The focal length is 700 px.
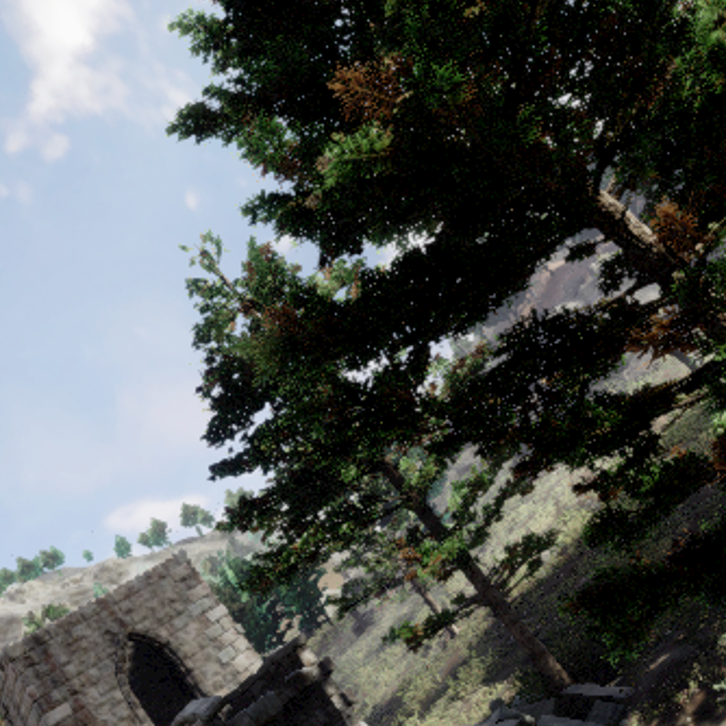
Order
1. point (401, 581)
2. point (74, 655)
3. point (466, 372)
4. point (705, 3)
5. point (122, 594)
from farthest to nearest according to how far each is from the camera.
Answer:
1. point (122, 594)
2. point (74, 655)
3. point (401, 581)
4. point (466, 372)
5. point (705, 3)

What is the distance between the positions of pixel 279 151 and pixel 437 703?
1811 cm

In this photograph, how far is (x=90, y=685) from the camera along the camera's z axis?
17.4 m

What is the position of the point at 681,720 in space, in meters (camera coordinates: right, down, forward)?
(4.29, 4.90, 9.28)

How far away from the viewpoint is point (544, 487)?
30.7 m

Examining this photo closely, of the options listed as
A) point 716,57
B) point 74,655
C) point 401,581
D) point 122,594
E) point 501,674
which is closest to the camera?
point 716,57

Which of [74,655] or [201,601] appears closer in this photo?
[74,655]

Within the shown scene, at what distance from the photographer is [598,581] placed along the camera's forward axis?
588 cm

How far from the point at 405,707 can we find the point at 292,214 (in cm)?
1890

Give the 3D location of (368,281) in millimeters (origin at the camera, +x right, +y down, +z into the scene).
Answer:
(13, -518, 4858)

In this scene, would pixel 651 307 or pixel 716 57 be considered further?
pixel 651 307

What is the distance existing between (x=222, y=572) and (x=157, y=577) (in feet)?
161

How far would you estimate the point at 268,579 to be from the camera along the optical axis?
12.6 metres

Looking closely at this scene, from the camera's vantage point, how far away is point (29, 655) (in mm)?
17194

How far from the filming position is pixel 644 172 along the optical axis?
435 cm

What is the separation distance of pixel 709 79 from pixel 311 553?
9821mm

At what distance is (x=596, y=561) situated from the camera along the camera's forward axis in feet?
55.2

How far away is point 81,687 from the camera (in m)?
17.3

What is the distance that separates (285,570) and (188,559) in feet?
35.0

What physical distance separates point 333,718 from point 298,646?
6.15ft

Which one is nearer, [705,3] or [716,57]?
[705,3]

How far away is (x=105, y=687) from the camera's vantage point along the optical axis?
17540mm

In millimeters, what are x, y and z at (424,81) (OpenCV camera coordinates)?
(239, -1145, 3101)
